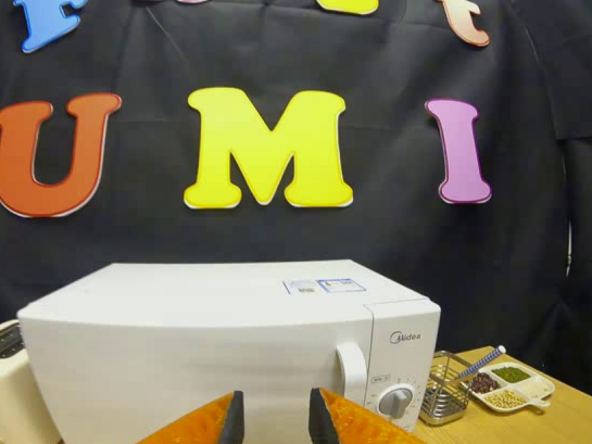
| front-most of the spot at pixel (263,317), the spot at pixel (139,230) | the spot at pixel (263,317) |
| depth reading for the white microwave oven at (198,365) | 9.6 inches |
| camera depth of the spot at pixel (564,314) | 31.2 inches |
